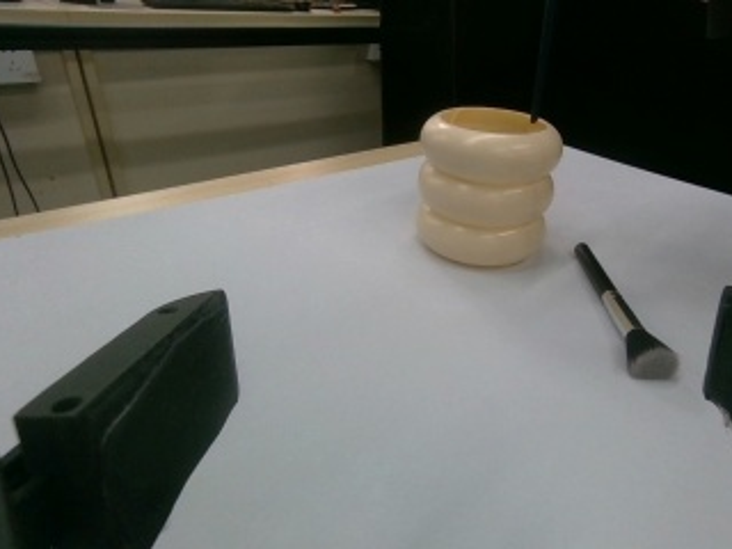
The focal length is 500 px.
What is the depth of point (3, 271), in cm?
31.8
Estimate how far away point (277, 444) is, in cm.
21.7
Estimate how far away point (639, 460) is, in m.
0.223
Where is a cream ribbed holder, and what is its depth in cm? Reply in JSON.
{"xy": [492, 152], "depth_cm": 31.9}
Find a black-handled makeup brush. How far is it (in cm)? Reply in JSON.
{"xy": [650, 360], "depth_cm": 26.6}
